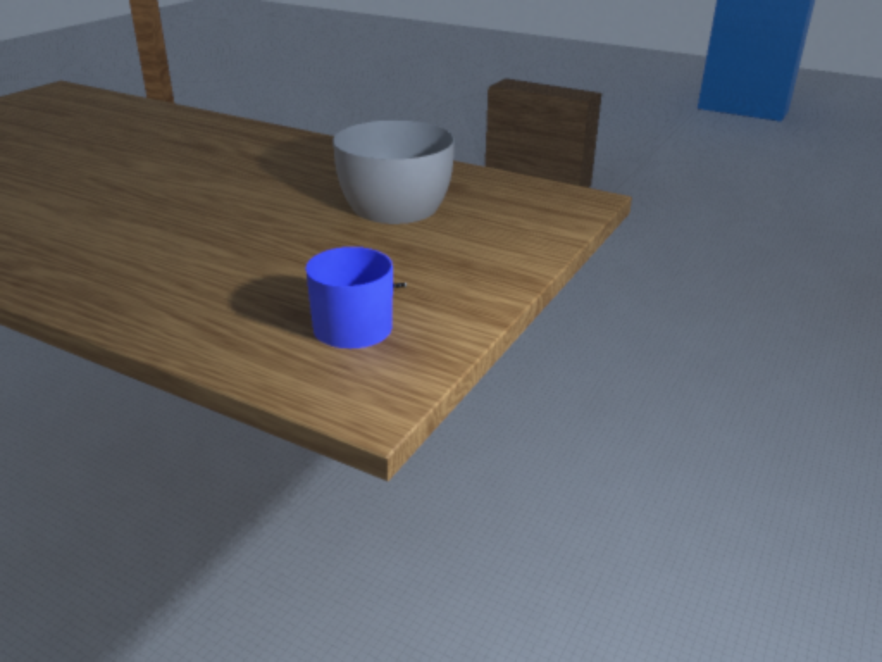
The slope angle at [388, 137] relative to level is 87°.
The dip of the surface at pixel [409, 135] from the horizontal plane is 88°.
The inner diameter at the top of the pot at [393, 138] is 6.4 in.
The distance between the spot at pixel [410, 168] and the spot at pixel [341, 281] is 9.1 in.
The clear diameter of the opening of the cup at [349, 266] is 3.4 in.
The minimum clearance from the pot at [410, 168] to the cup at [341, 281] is 8.2 in.
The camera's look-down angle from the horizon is 32°.
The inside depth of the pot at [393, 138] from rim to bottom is 3.8 in.
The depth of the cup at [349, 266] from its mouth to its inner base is 2.8 in.
